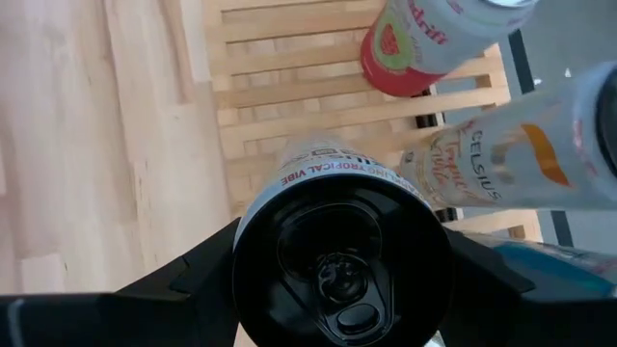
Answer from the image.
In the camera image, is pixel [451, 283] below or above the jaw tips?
Below.
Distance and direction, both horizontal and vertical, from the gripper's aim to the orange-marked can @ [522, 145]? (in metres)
Right: 0.080 m, up: 0.022 m.
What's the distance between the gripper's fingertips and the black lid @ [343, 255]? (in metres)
0.033 m.
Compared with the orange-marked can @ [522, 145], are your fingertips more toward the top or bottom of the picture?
Bottom.
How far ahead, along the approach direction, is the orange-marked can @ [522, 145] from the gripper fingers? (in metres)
0.030 m.
